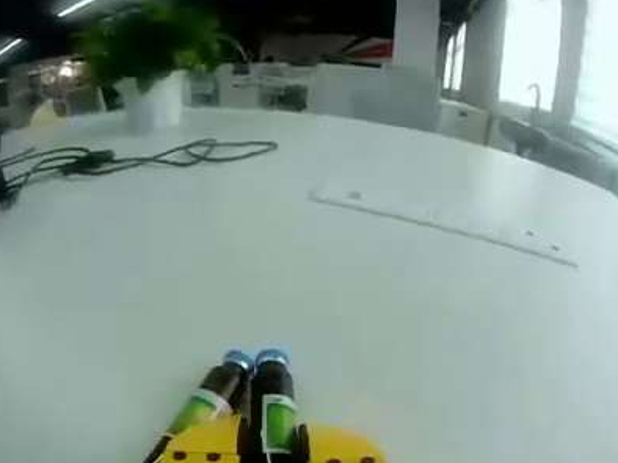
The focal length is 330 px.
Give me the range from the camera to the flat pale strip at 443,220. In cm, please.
Around 31.5 centimeters.
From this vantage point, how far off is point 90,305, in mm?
I'd say 169 millimeters.
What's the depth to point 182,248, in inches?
Around 9.2 inches.
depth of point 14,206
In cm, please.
About 29.7 centimeters from the camera.
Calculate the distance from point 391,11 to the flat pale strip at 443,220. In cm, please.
Best guess: 506.1 centimeters.
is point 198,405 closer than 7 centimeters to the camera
no
